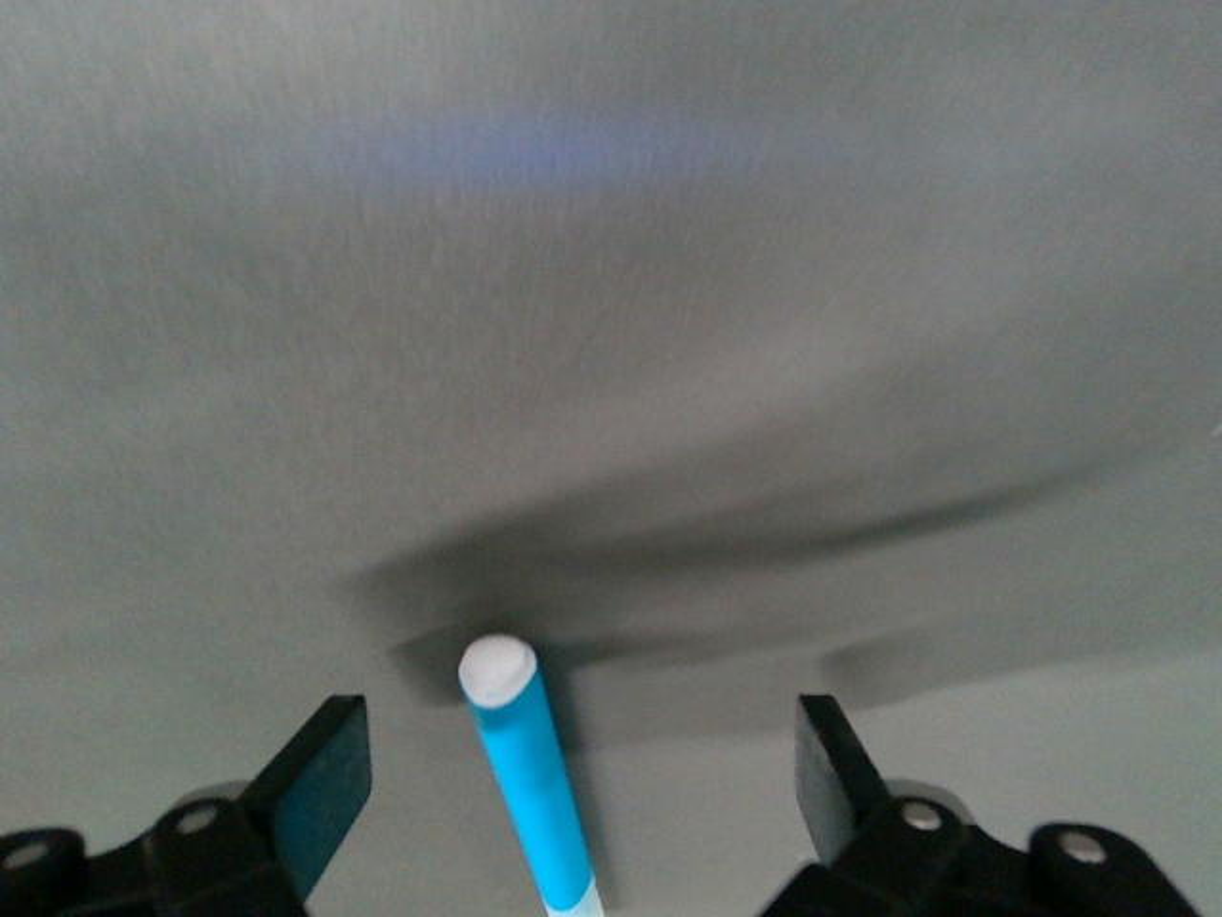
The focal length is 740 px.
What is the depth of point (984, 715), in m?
0.15
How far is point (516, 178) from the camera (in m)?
0.09
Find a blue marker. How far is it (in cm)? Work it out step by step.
Position in the image: (529, 793)
Opposite edges: (503, 791), (568, 767)
Size in pixels = √((568 − 503)² + (791 − 767)²) = 69 px
Actual size ≈ 1.4 cm
Distance = focal length × actual size / size in pixels = 740 × 1.4 / 69 = 15.0 cm
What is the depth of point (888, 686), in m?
0.15
